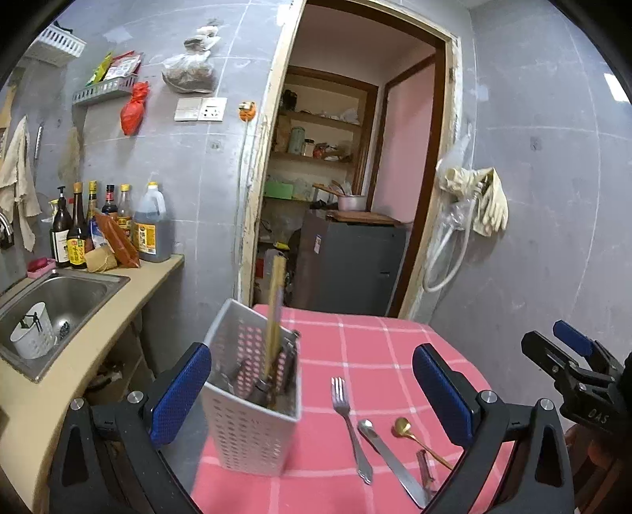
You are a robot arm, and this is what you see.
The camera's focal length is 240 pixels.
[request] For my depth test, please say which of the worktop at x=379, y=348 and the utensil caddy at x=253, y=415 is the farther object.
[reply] The worktop, by depth.
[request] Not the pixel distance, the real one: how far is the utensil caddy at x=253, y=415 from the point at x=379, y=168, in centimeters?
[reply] Just about 197.1 centimeters.
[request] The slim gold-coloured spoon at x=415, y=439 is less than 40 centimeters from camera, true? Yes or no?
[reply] yes
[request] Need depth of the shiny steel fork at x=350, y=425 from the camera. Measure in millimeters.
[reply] Roughly 288 millimeters from the viewpoint.
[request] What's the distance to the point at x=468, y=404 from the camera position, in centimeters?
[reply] 6.1 centimeters from the camera.
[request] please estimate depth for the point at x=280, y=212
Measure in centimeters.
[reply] 203.6 centimeters, roughly.
